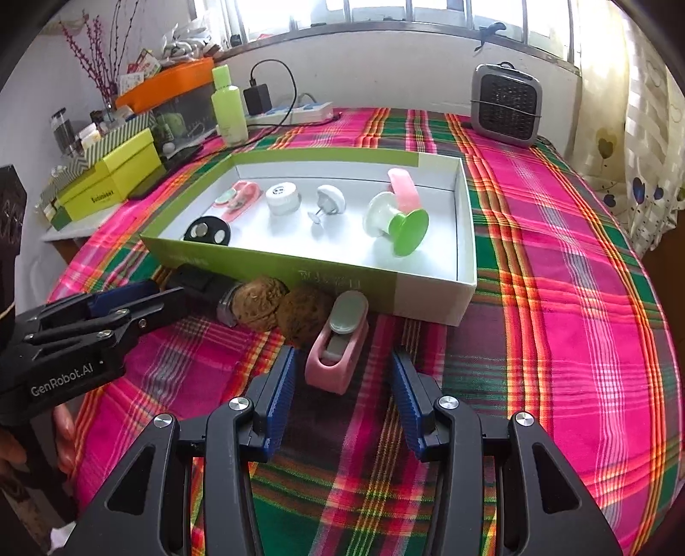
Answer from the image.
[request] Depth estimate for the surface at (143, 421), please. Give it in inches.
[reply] The depth is 4.3 in.
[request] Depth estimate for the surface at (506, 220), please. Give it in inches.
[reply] The depth is 7.3 in.
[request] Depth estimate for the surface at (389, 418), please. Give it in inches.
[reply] The depth is 4.3 in.
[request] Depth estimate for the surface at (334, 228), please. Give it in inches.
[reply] The depth is 7.7 in.
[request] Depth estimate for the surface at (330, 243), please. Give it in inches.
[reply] The depth is 7.3 in.
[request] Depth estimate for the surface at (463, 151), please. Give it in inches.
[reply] The depth is 11.4 in.
